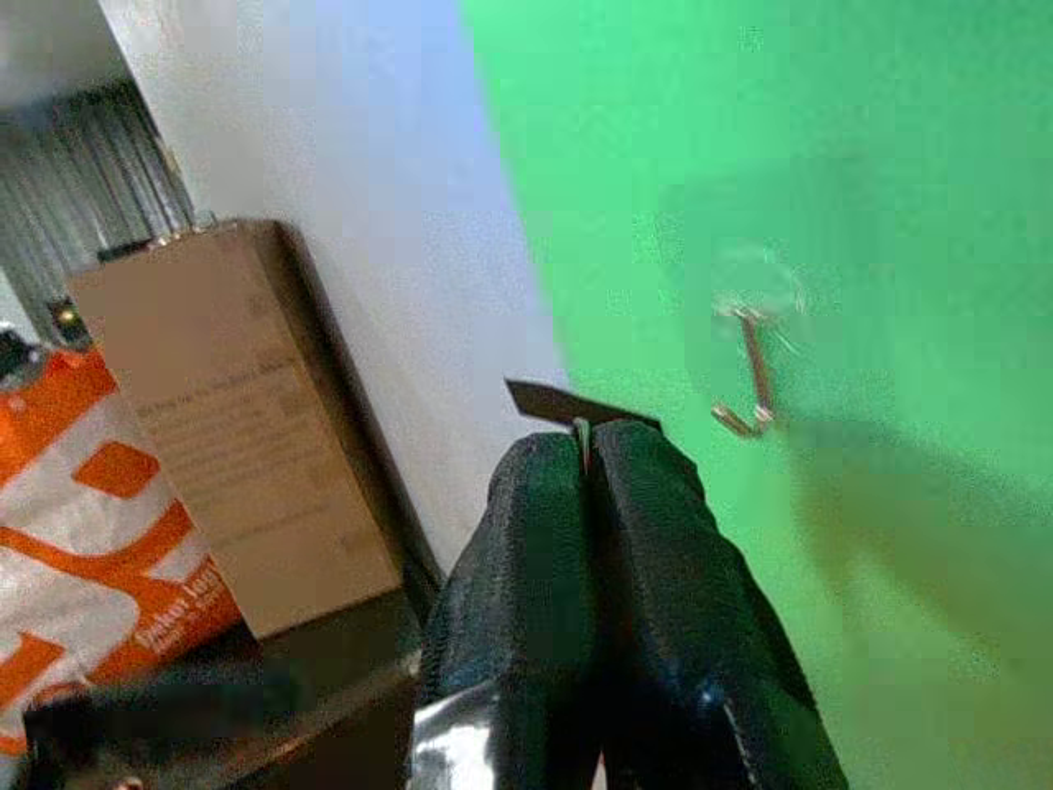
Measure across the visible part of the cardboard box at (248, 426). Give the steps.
Actual span: about 18.2 cm
Edge pixels: (161, 460), (337, 393)
Span in pixels = sqrt((337 - 161)^2 + (460 - 393)^2) = 188 px
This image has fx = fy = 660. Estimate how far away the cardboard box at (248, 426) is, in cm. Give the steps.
Distance = focal length * actual span / span in pixels = 660 * 18.2 / 188 = 63.9 cm
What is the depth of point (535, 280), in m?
0.223
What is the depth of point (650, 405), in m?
0.183
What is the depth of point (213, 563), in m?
0.707
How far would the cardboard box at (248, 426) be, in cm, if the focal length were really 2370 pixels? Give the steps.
Distance = focal length * actual span / span in pixels = 2370 * 18.2 / 188 = 229.4 cm
